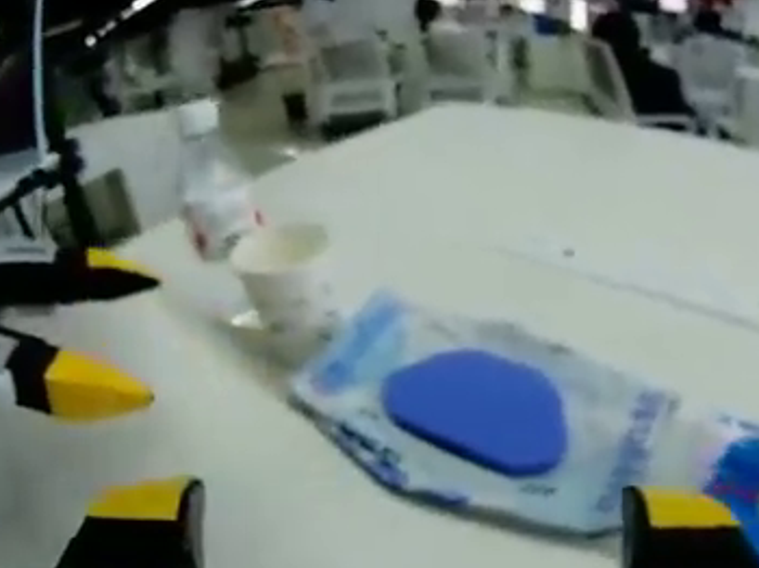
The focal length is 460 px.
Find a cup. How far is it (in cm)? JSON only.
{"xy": [285, 272], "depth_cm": 26.6}
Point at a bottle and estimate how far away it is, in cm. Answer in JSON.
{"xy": [217, 211], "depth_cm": 30.6}
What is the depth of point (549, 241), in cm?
42.3
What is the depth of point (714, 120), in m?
1.70
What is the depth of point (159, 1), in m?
4.14
